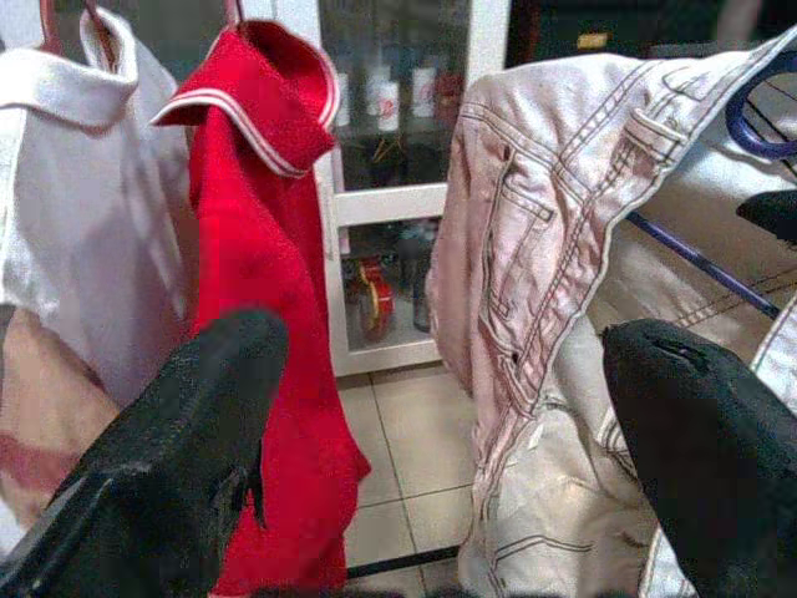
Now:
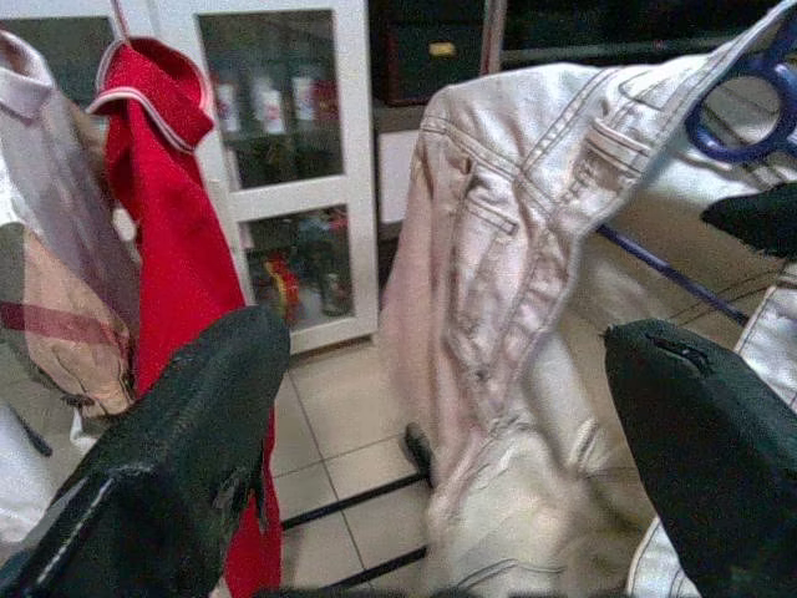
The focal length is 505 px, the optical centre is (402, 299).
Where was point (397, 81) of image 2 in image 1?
hidden
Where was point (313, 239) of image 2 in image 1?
[413, 248]
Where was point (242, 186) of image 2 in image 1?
[346, 187]
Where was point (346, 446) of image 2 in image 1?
[432, 487]
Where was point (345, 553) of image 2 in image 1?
out of view
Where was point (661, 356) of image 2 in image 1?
on the gripper
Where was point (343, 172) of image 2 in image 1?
hidden
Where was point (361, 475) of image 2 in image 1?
[448, 525]
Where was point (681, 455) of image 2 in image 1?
on the gripper
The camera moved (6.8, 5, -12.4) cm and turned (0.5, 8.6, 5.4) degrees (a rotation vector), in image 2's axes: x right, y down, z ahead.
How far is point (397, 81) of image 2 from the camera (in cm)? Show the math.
Match in image 1: hidden, so can't triangulate
Estimated depth ~ 106.3 cm
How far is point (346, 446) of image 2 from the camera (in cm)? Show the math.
Match in image 1: (432, 487)
Lens distortion: small
Without the rotation = (432, 487) rotated by (-0.5, -8.6, -5.4) degrees = (374, 492)
Disparity in y = 492 - 446 = 46 px
Pixels from centre = 492 - 299 = 193 px
Depth = (focal length * move down - pixels from centre * move ahead) / disparity = (505 * 5 - 193 * (-12.4)) / 46 = (2525 - (-2393.2)) / 46 = 4918.2 / 46 = 106.9 cm
